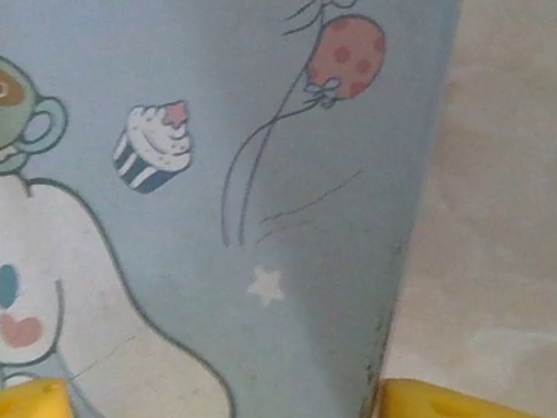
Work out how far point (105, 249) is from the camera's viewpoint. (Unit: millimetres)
100 millimetres
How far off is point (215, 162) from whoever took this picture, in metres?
0.10 metres
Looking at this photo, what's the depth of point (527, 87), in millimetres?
156 millimetres
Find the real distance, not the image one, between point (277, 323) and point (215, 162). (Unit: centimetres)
3 centimetres
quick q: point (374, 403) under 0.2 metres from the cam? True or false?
true
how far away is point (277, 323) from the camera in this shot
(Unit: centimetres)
9 centimetres
